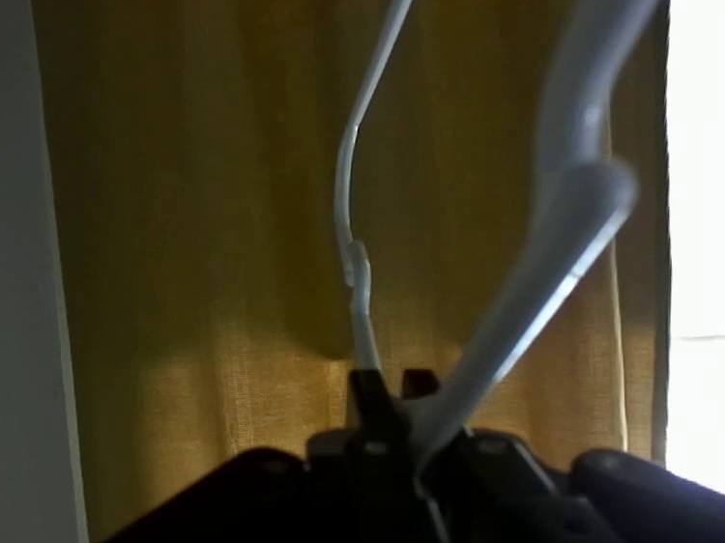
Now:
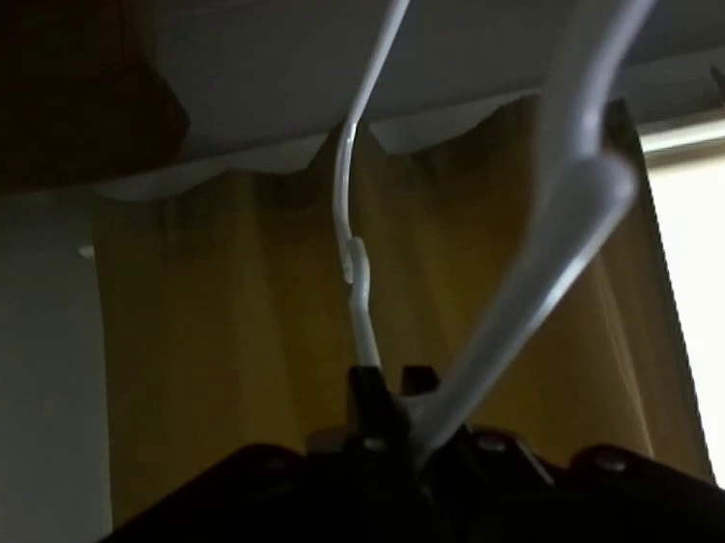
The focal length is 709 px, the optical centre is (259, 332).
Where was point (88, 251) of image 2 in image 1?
out of view
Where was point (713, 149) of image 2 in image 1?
out of view
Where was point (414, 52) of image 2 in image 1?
out of view
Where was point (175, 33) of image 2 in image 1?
out of view
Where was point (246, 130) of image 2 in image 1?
out of view
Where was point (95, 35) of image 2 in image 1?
out of view
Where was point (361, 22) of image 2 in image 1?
out of view
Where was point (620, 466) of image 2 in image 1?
on the gripper
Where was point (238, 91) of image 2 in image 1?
out of view
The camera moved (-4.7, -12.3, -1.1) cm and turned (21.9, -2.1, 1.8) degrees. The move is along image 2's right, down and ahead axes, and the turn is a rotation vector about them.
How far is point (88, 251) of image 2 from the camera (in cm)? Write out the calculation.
Match in image 1: out of view, so can't triangulate
Estimated depth ≈ 148.0 cm
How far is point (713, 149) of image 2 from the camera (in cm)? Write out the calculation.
Match in image 1: out of view, so can't triangulate
Estimated depth ≈ 124.3 cm
